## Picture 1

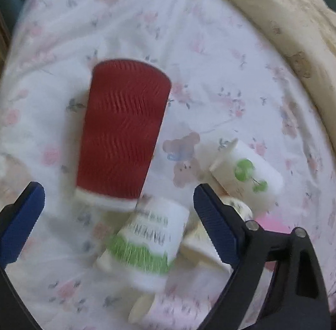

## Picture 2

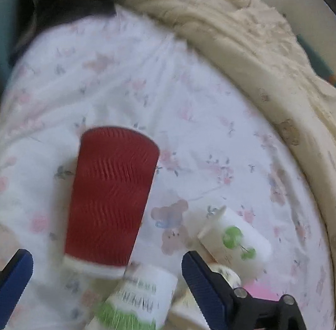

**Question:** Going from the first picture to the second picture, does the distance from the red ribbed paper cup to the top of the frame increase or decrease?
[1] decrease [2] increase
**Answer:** [2] increase

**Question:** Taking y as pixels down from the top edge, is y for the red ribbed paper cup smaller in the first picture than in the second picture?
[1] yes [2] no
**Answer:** [1] yes

